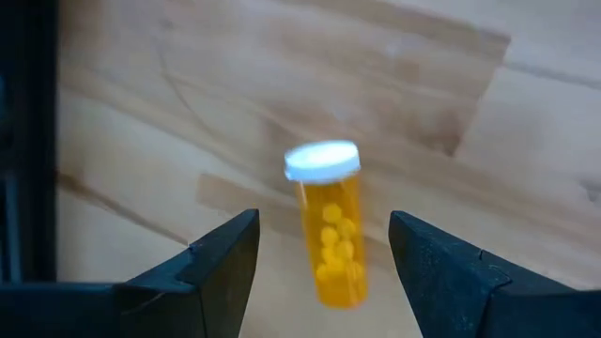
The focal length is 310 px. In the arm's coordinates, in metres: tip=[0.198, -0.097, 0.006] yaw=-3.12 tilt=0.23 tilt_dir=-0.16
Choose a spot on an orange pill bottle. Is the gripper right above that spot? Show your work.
Orange pill bottle: pixel (322, 162)
Going straight down, the gripper lands at: (335, 208)
Offset right in the image ≈ -0.005 m
Offset up in the image ≈ 0.020 m
Image right, in the arm's axes = (cos(yaw), sin(yaw)) = (cos(-3.12), sin(-3.12)) = (-1.000, -0.022)
Image up, in the arm's axes = (-sin(yaw), cos(yaw)) = (0.022, -1.000)
Move = offset right × image right + offset up × image up = -0.005 × (-1.000, -0.022) + 0.020 × (0.022, -1.000) = (0.005, -0.020) m
New position = tip + move = (0.198, -0.097) + (0.005, -0.020) = (0.203, -0.117) m
Distance to move = √(0.005² + (-0.020)²) = 0.021 m
Lined up (within 0.02 m)? 0.021 ≥ 0.02, so no
